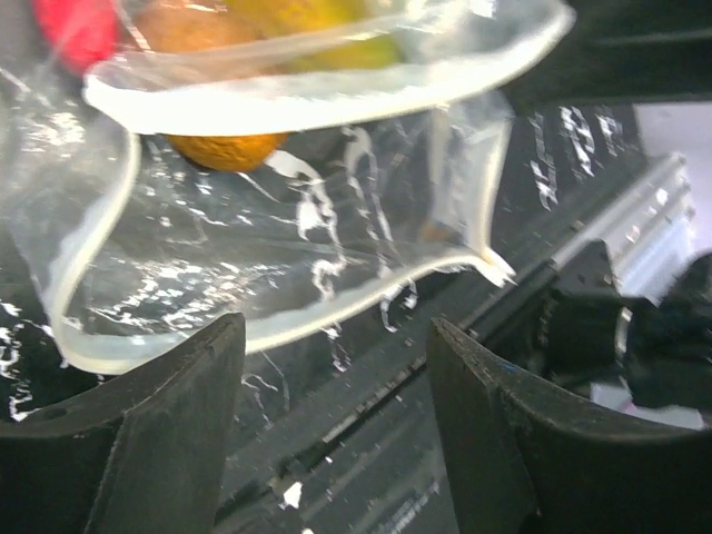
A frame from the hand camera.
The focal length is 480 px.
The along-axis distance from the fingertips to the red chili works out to 8 centimetres.
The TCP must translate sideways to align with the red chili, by 8 centimetres left.
